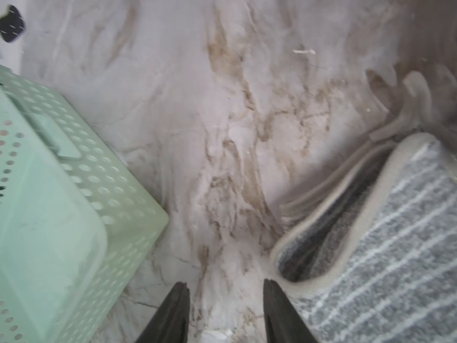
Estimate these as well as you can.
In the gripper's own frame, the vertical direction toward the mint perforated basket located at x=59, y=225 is down.
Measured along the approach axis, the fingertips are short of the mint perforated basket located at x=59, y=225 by 0.145 metres.
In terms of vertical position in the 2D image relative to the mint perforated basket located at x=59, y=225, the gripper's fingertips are further down.
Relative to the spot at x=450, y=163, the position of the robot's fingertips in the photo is lower.
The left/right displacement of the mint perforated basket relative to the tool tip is 0.224 metres to the left.
